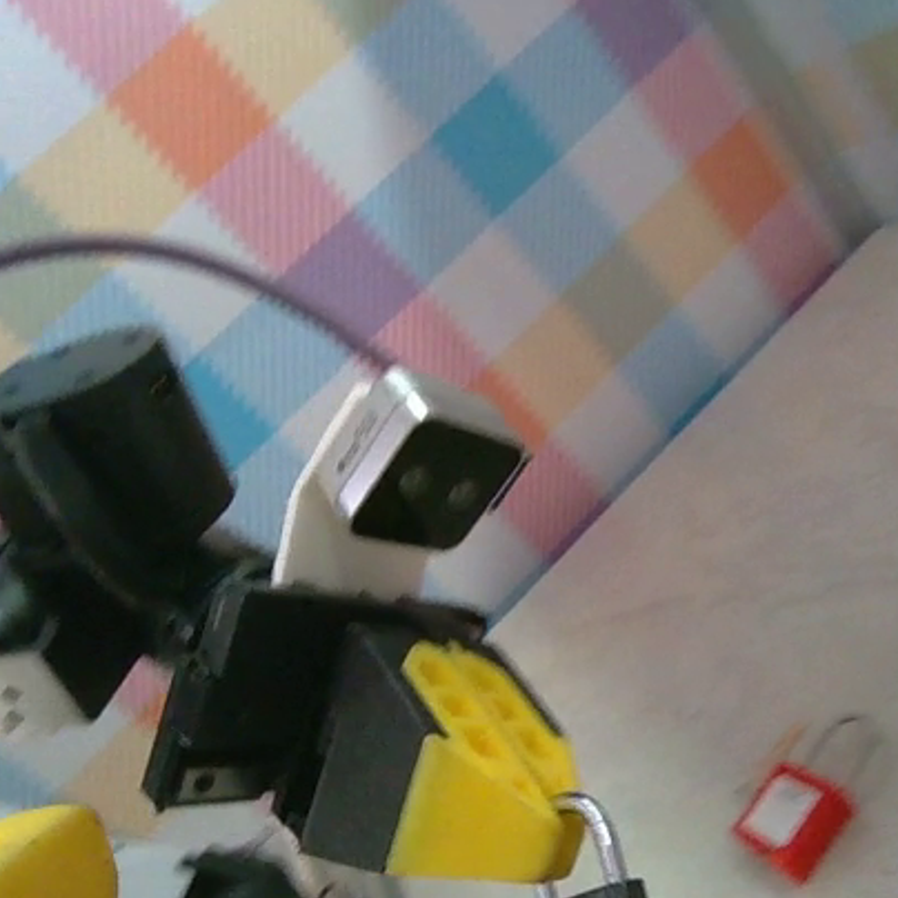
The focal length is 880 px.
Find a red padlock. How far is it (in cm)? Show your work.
Pixel: (799, 810)
Edge pixels: (779, 763), (851, 814)
Size in the image = sqrt((851 - 779)**2 + (814 - 763)**2) = 88 px
True size ~ 4.0 cm
Distance from the camera = focal length * true size / size in the image = 880 * 4.0 / 88 = 40.0 cm
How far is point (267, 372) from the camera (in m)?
0.726
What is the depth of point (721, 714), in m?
0.516
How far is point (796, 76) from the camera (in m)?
0.803
